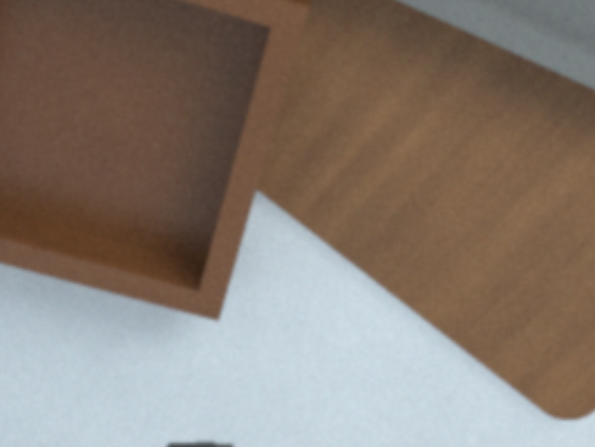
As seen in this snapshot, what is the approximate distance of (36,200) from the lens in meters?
0.34

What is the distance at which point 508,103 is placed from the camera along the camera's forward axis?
12.85 inches

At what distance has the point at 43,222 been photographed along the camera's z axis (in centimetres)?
34.4

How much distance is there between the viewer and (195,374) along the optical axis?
1.206 ft

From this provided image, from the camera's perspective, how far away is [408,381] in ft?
1.20

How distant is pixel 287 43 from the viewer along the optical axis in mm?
303

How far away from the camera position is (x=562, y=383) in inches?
14.18

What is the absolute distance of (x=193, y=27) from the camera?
1.053 ft
